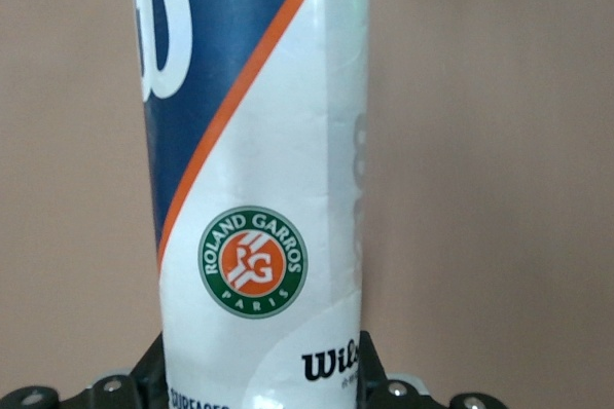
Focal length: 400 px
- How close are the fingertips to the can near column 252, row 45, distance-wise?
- About 124mm.
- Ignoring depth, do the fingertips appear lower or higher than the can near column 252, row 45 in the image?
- Lower.
